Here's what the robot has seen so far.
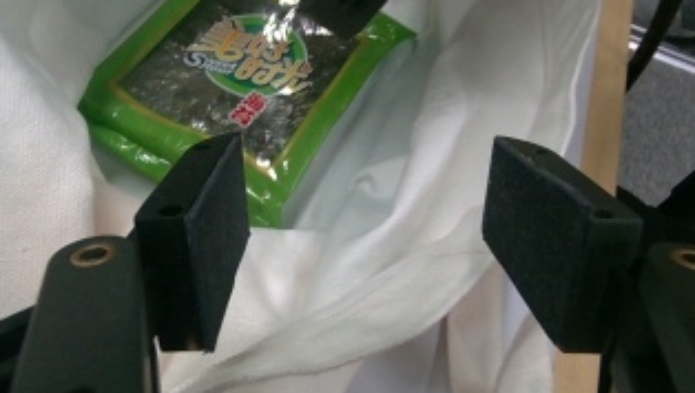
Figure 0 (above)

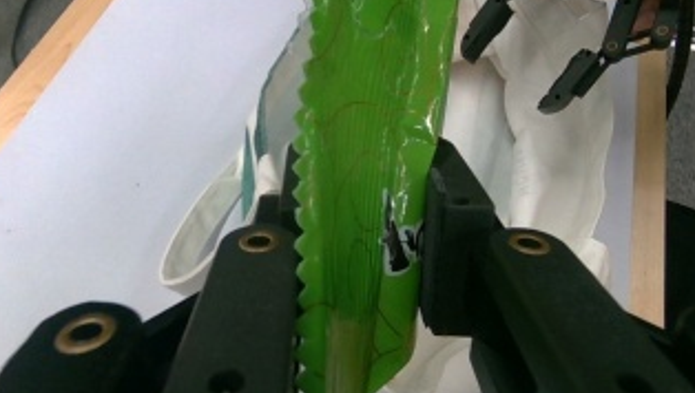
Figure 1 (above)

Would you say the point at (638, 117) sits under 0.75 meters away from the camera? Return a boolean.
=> True
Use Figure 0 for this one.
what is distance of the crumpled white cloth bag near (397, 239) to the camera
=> 0.166 meters
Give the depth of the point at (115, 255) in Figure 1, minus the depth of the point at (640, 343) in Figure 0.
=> 0.276 meters
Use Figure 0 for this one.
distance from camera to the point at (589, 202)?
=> 0.081 meters
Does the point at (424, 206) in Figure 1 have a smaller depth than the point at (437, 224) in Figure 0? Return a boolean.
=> True
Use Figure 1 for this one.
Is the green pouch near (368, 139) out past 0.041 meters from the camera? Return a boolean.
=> True
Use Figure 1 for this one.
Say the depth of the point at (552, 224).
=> 0.308 meters
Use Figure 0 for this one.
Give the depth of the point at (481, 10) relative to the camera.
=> 0.238 meters
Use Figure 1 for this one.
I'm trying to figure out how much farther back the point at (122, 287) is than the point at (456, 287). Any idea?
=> 0.251 meters
